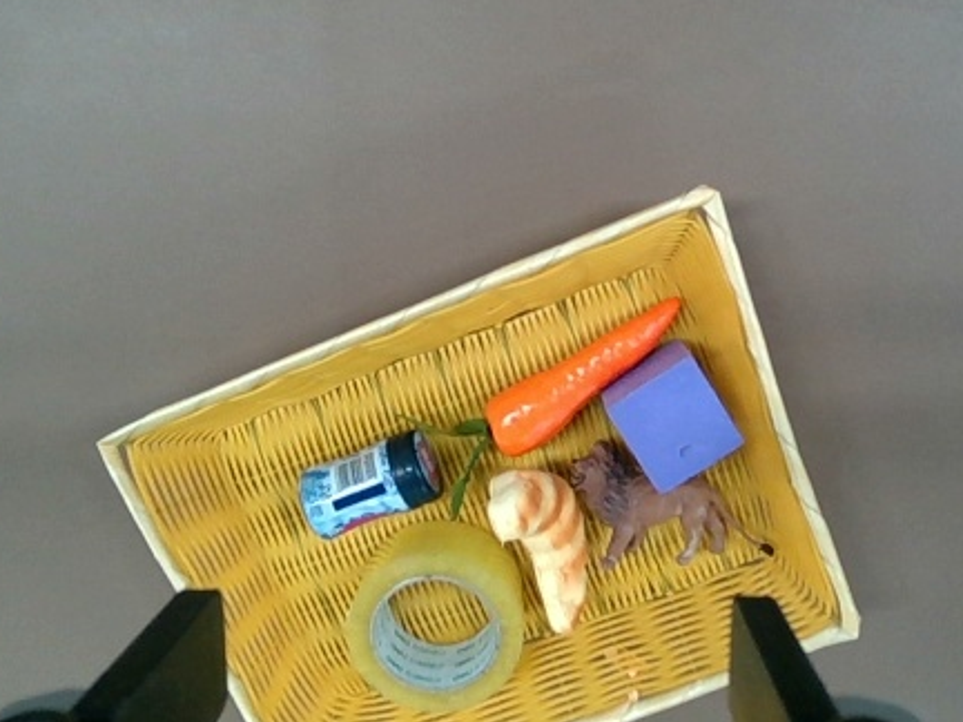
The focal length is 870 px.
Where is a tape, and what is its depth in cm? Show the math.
Location: (426, 676)
Endpoints: (434, 522), (434, 711)
Apparent size = 711 - 522 = 189 px
True size ≈ 12.1 cm
Distance from the camera = focal length * true size / apparent size = 870 * 12.1 / 189 = 55.7 cm
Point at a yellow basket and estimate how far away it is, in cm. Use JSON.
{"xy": [208, 466], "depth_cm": 56.0}
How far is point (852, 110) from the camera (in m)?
0.522
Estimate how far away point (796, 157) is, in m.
0.528
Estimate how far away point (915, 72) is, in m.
0.517
